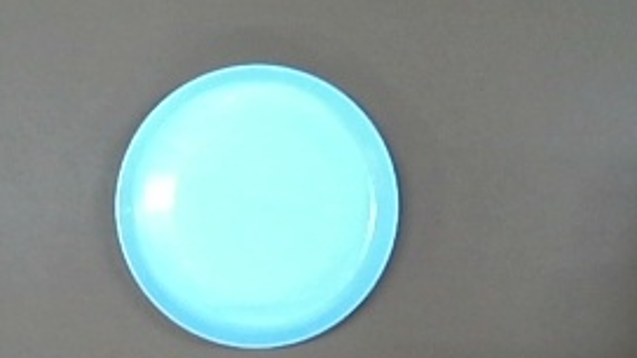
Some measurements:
Would you mind estimating how wide the light blue plate at (256,204) is? -> approx. 186 millimetres
